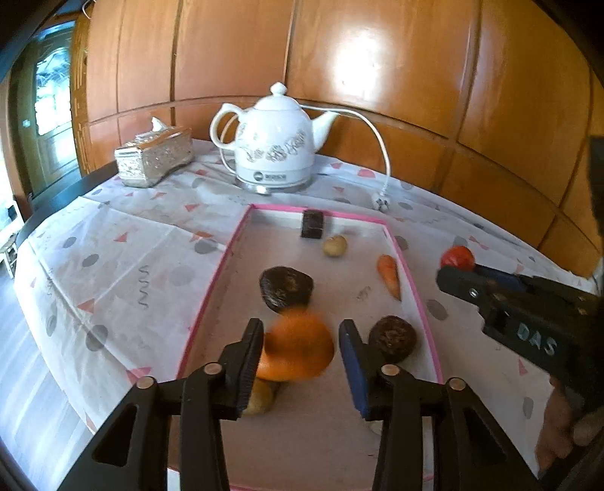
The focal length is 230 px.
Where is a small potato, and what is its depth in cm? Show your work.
Location: (335, 245)
Opposite edges: (322, 246), (347, 246)
Span in pixels = 347 - 322 = 25 px
Real span ~ 2.9 cm
Distance from the camera = focal length * real span / span in pixels = 230 * 2.9 / 25 = 26.7 cm
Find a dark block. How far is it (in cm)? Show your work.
Location: (312, 223)
Opposite edges: (311, 238), (313, 210)
Span in pixels = sqrt((313 - 311)**2 + (238 - 210)**2) = 28 px
Real span ~ 3.4 cm
Distance from the camera = focal length * real span / span in pixels = 230 * 3.4 / 28 = 27.9 cm
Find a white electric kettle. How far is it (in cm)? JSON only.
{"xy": [278, 140], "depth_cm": 32.6}
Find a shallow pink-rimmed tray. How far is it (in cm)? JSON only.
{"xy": [214, 288], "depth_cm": 18.6}
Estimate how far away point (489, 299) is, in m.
0.086
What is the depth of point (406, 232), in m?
0.319
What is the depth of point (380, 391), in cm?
6.6
